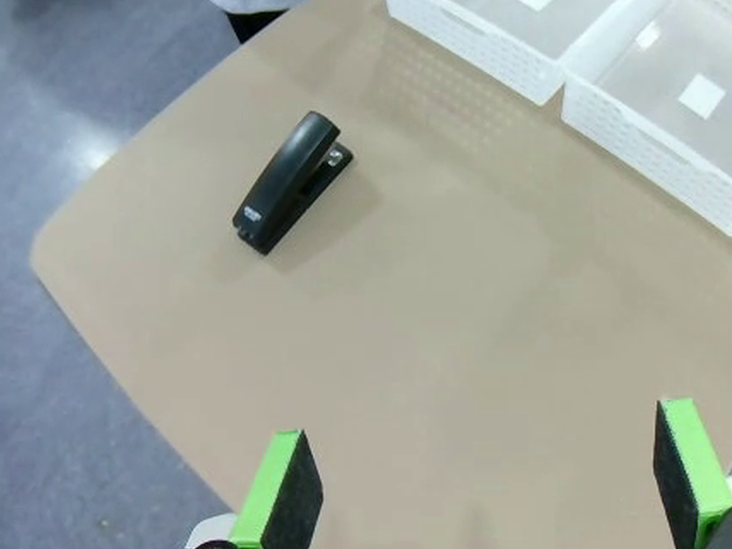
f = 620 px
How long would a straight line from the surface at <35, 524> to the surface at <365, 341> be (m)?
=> 1.306 m
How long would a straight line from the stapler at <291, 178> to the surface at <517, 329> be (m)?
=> 0.214 m
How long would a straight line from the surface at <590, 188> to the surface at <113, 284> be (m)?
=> 0.428 m
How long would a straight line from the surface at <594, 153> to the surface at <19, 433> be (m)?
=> 1.511 m
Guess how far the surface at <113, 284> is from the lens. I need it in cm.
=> 52.0 cm, roughly.
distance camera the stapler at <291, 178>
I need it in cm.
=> It's roughly 48.7 cm from the lens.
